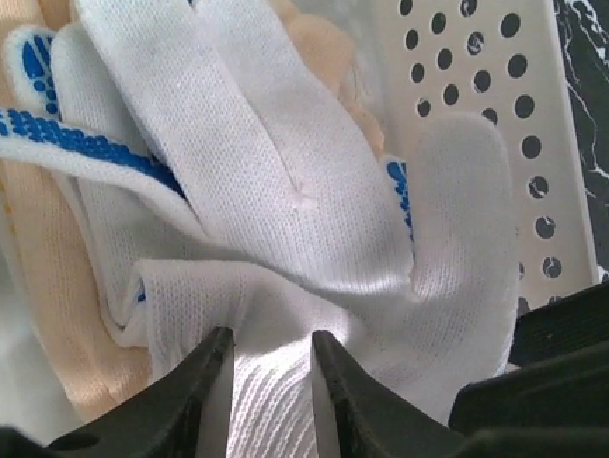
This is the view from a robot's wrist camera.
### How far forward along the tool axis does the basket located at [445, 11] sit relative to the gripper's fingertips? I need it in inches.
5.5 in

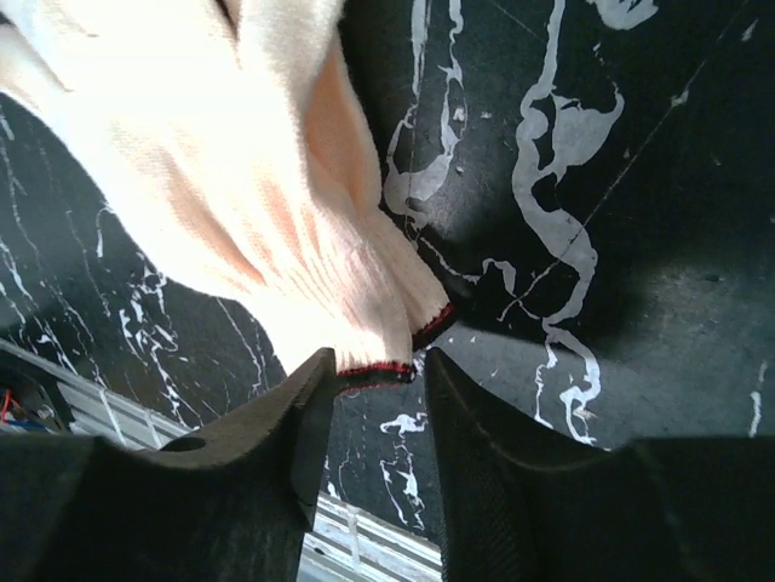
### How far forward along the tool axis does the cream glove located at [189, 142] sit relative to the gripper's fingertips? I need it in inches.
2.1 in

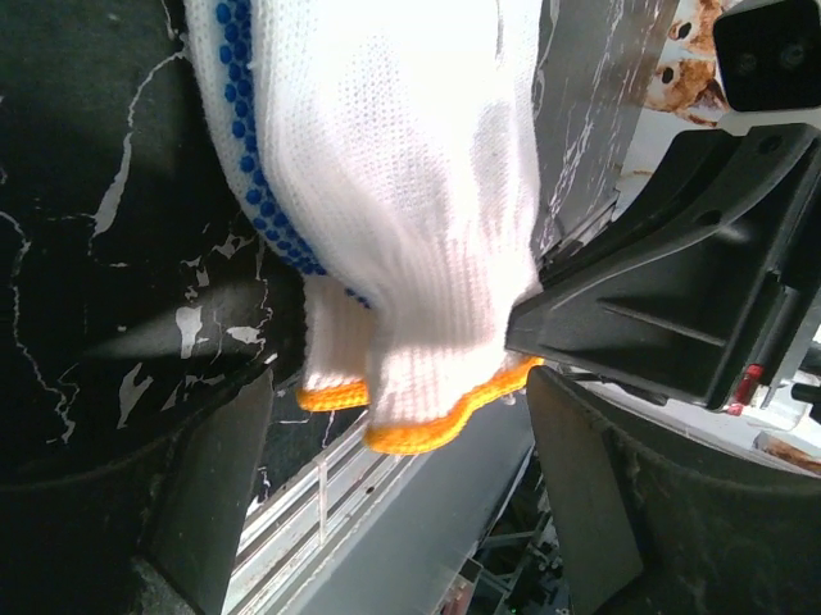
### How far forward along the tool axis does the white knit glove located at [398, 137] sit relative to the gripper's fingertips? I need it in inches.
1.0 in

